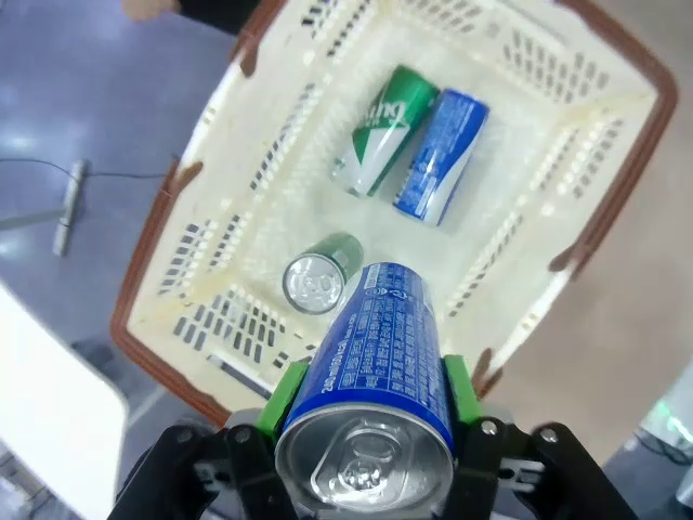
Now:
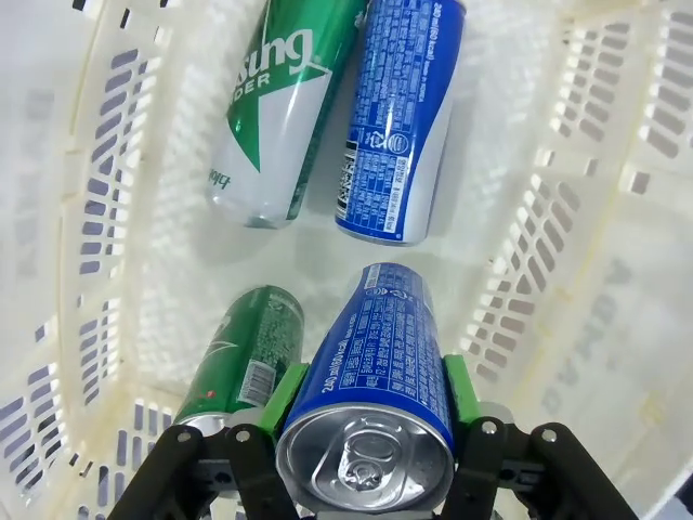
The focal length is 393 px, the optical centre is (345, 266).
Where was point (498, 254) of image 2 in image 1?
[482, 255]
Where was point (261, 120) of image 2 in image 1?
[369, 141]
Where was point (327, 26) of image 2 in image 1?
[412, 103]
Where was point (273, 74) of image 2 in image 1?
[380, 121]
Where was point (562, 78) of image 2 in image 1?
[545, 158]
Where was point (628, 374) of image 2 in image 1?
[510, 295]
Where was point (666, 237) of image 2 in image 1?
[546, 235]
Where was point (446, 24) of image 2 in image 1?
[474, 116]
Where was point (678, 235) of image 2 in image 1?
[550, 233]
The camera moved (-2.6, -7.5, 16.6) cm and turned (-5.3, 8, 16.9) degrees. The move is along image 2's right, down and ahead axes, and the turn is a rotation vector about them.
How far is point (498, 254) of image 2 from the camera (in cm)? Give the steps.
In image 1: (482, 255)
Lens distortion: too large to triangulate
Depth ~ 24.3 cm
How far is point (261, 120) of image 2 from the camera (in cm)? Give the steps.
In image 1: (369, 141)
Lens distortion: too large to triangulate
Depth ~ 17.1 cm
